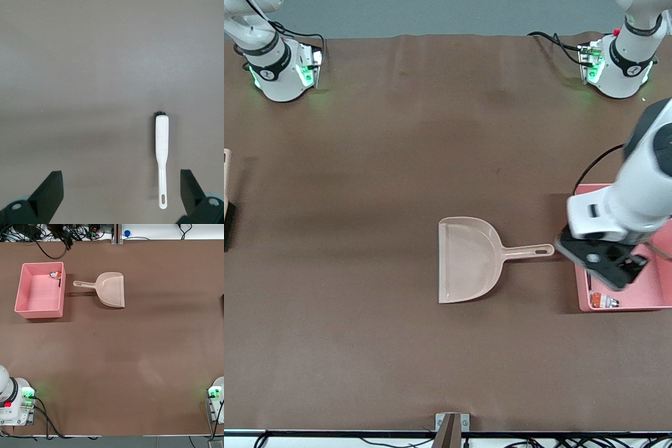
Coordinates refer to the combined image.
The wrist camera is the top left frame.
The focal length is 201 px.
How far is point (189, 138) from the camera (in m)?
0.646
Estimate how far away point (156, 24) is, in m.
0.608
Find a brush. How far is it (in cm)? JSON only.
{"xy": [161, 152], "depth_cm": 60.6}
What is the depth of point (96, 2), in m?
0.600
